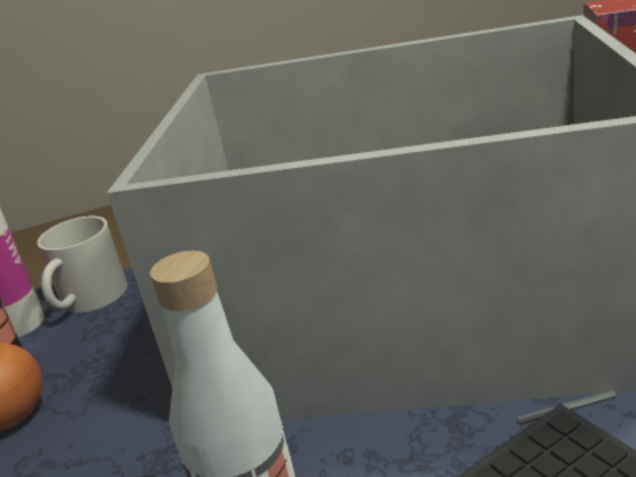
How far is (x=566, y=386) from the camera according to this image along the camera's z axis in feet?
1.779

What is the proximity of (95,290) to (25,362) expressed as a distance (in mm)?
169

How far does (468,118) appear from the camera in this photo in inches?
29.17

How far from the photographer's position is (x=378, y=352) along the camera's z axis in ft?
1.761

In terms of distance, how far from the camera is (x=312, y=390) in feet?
1.834

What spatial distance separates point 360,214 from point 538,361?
0.603 feet

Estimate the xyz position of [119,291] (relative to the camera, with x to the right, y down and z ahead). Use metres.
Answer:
(-0.227, 0.060, 0.797)

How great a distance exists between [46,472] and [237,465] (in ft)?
0.890

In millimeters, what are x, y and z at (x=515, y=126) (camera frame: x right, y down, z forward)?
(210, -120, 742)

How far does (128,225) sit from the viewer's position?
49.5cm

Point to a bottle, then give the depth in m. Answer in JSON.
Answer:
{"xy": [232, 443], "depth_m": 0.367}

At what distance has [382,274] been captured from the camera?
19.79 inches

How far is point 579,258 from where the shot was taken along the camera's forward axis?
0.487 meters

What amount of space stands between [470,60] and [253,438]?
48.4 centimetres

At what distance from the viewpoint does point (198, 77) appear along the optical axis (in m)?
0.733
